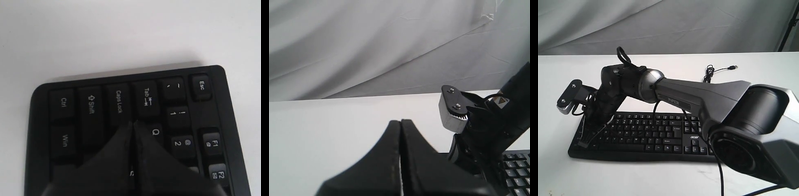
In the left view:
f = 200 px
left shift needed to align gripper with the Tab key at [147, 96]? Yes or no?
no
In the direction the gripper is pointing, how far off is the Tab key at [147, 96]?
2.5 cm
